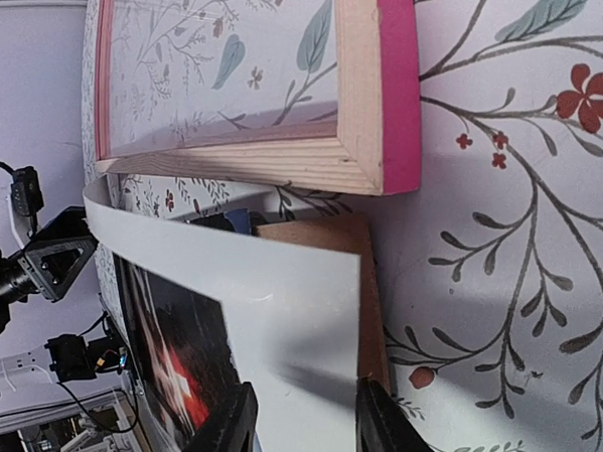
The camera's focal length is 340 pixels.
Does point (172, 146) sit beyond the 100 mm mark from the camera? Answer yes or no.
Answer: yes
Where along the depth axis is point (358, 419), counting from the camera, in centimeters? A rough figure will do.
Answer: I'd estimate 9 cm.
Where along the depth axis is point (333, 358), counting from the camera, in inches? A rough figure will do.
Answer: Depth: 4 in.
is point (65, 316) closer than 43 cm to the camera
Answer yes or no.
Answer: no
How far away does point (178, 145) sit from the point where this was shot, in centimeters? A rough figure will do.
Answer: About 21 cm from the camera.
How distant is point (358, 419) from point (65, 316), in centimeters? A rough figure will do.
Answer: 88 cm or so.
